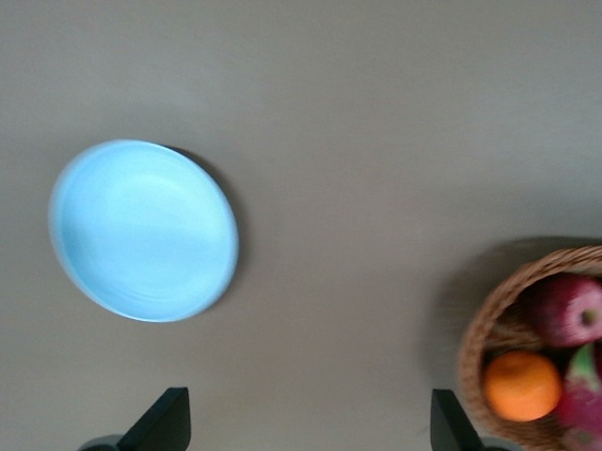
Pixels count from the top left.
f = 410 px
- Right or left? Which way must the orange at (521, 380) be moved for it to appear horizontally centred in the photo?
- left
- Considering only width, is the orange at (521, 380) narrow enough to pass between fingers opened to 7 inches? Yes or no?
- yes
- With the wrist camera held in place, toward which side should the light blue plate at (144, 224) be moved to centre it horizontally in the image?
- right
- From the orange at (521, 380), which vertical direction in the image leads to the light blue plate at (144, 224)? Say up or down.
- up
- In the photo, is the light blue plate at (144, 224) right or left of the apple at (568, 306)?
- left
- As the frame is displayed, does the orange at (521, 380) sit down or up from the apple?
- down
